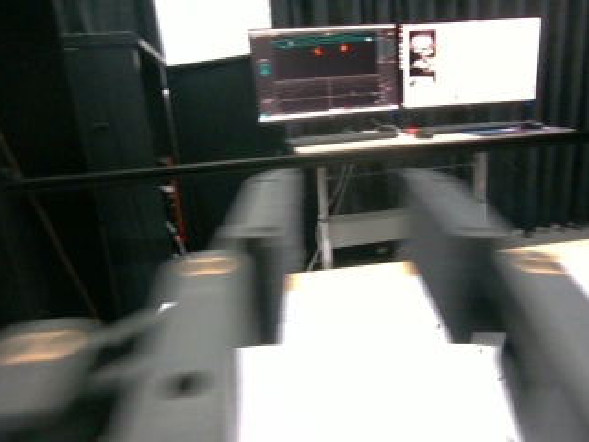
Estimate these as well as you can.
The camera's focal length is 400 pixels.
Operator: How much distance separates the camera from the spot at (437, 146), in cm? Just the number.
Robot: 123.2
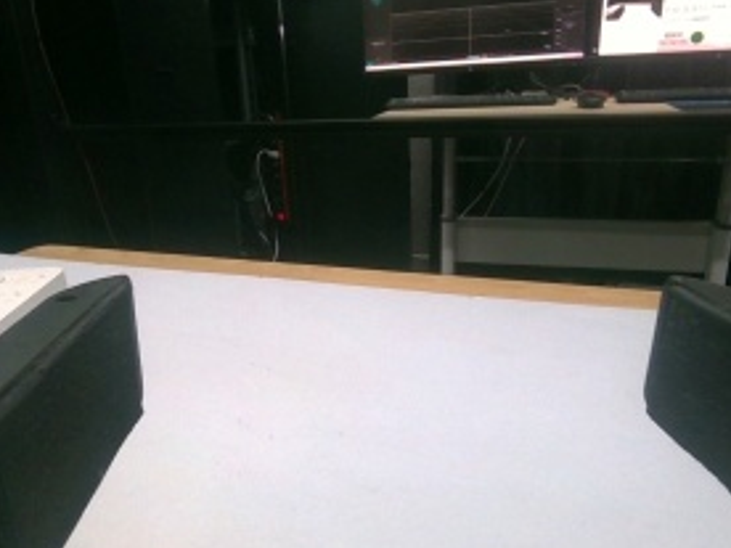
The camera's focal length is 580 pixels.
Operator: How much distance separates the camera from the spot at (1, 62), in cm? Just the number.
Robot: 141.6
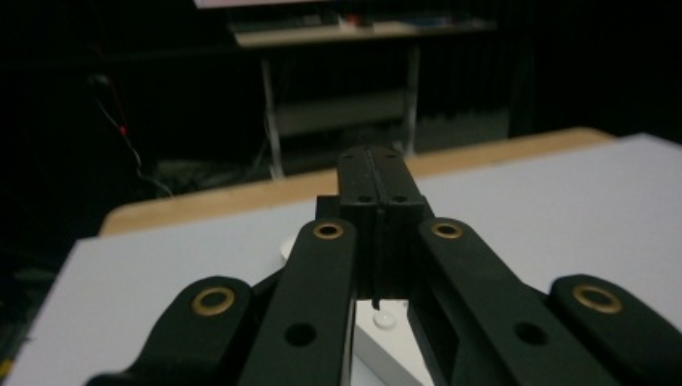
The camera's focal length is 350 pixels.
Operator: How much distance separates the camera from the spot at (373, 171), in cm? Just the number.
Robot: 9.8
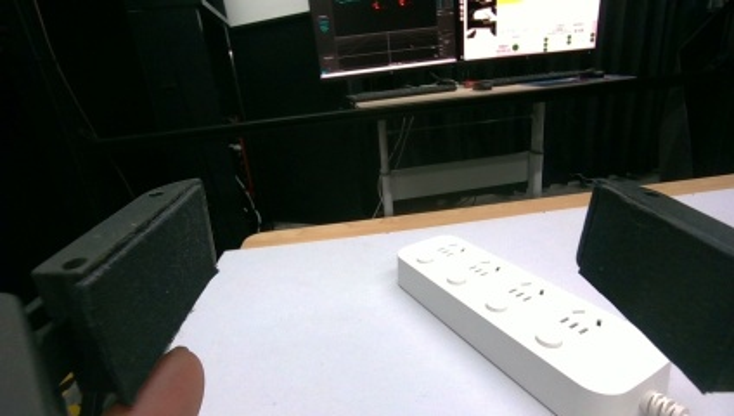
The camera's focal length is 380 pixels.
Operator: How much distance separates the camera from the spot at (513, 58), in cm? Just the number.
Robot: 173.4
